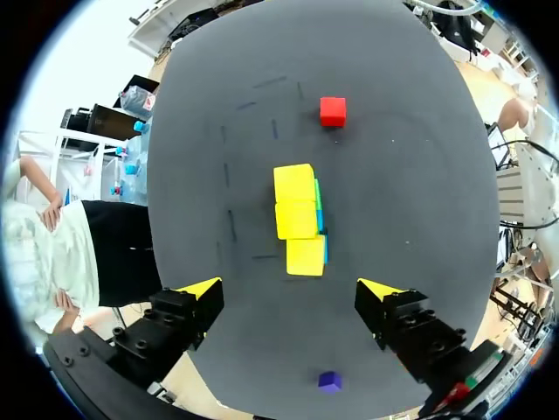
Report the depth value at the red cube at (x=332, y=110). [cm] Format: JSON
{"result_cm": 19.3}
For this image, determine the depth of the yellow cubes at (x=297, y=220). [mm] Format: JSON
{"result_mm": 148}
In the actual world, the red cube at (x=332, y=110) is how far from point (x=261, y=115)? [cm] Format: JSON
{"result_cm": 10.9}
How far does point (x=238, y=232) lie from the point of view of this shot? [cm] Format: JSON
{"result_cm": 26.0}
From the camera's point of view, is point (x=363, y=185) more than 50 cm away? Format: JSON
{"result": false}
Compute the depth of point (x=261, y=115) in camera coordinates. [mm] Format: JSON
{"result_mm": 245}
